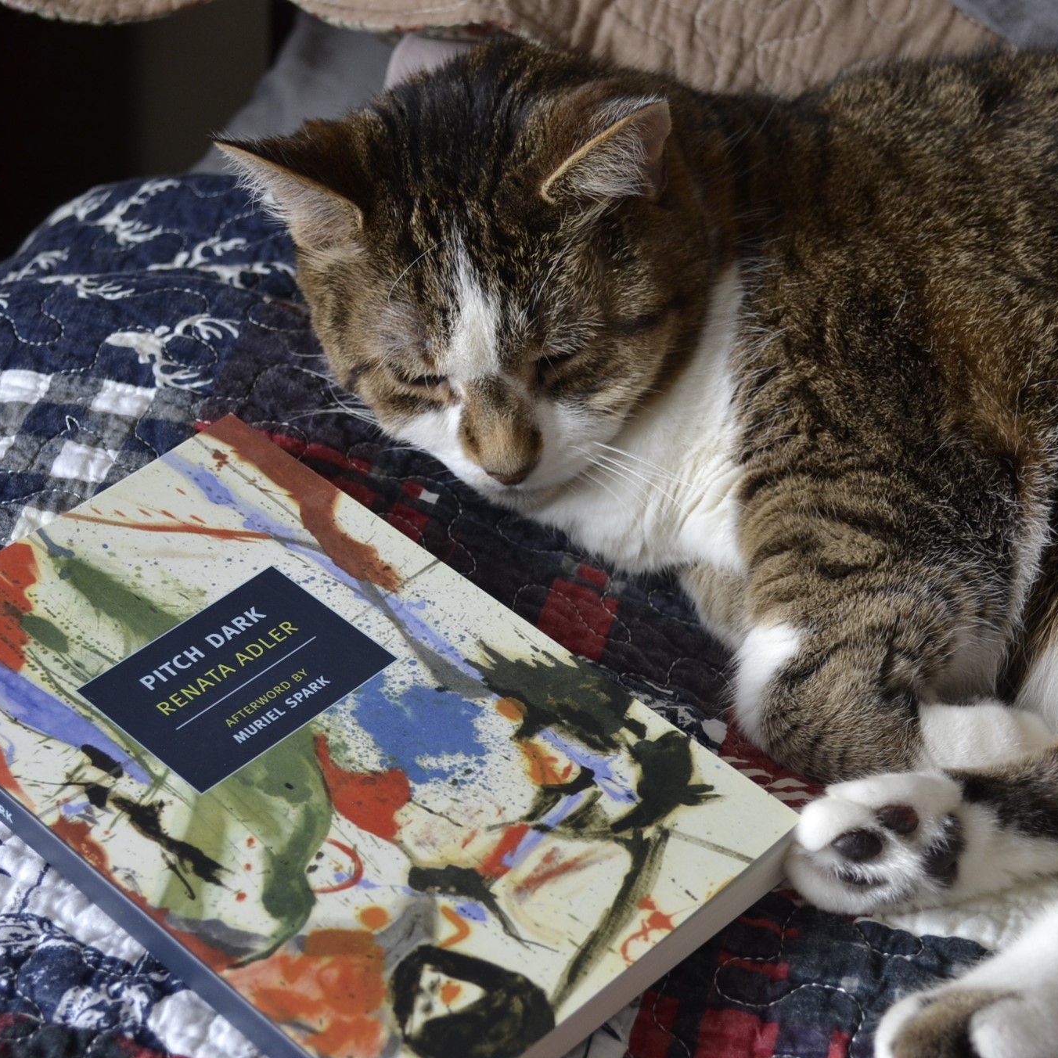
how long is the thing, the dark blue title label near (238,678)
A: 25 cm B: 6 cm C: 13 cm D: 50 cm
B: 6 cm
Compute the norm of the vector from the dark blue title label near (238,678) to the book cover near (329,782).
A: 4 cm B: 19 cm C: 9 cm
A: 4 cm
